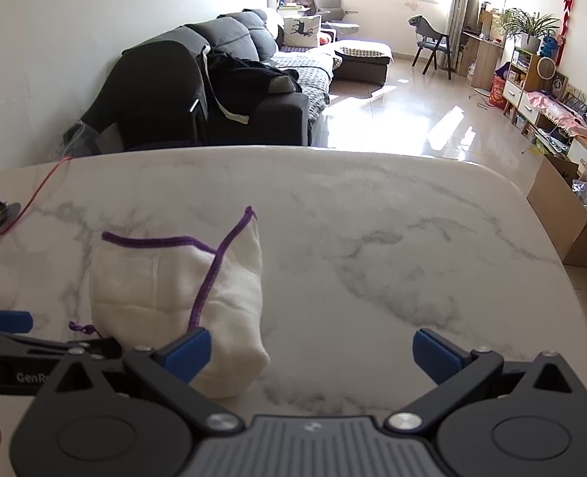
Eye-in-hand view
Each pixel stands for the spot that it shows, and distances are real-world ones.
Point x=316, y=284 and point x=402, y=72 are 372.0 centimeters apart.
Out of point x=316, y=284 and point x=242, y=314, closest to the camera is point x=242, y=314.
Along the optical axis, point x=272, y=133 is offset behind point x=289, y=210 by 74.9 centimeters.
The photo places point x=253, y=249 at a depth of 22.1 centimeters.
Of point x=165, y=265 and point x=402, y=72, the one nearer the lens is point x=165, y=265.
